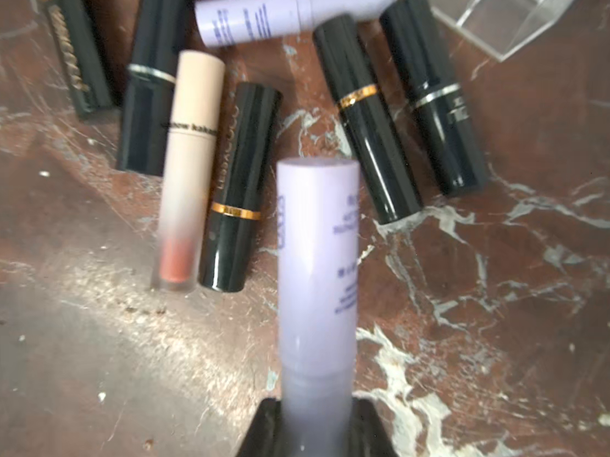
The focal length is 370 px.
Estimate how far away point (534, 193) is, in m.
0.160
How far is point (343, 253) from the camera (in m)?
0.073
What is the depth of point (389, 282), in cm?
16.3
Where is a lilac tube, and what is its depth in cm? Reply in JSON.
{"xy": [316, 182], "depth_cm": 6.9}
